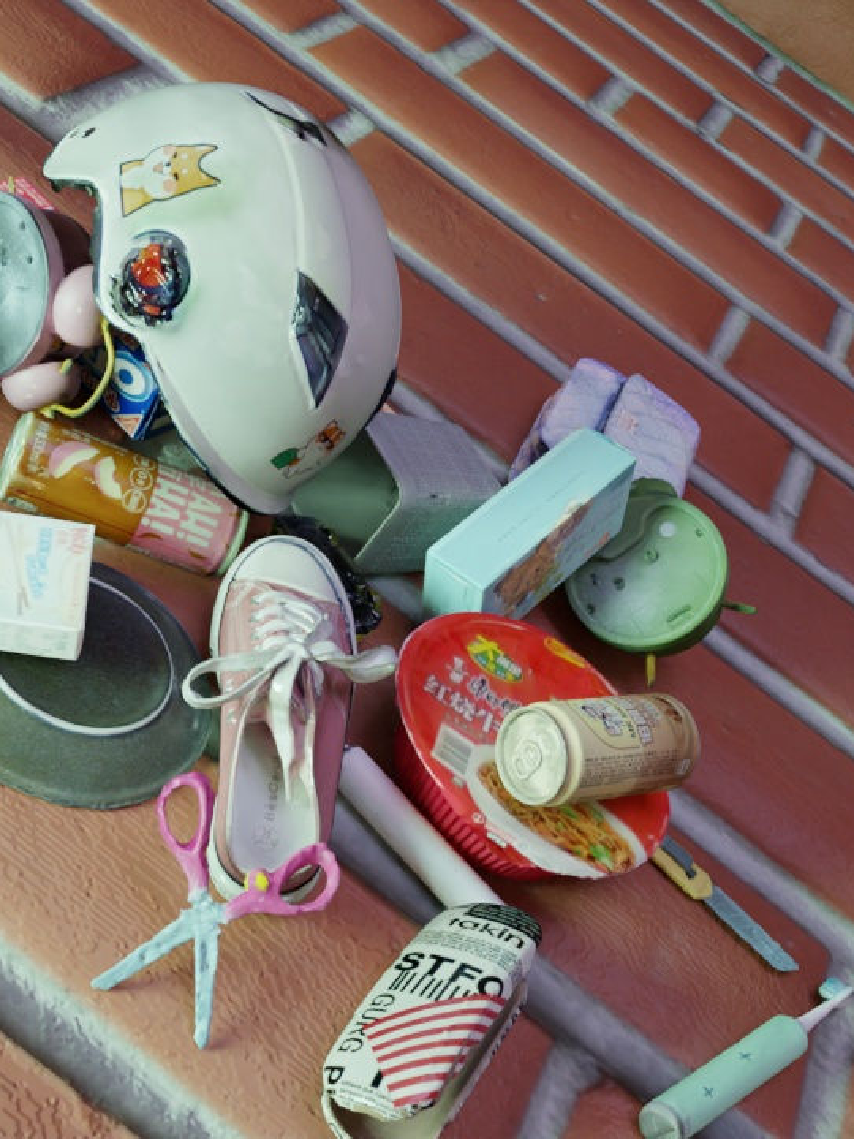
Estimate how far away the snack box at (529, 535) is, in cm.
99.0
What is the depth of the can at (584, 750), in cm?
83.3
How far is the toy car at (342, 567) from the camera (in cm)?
94.2
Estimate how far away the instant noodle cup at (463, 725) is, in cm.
88.5
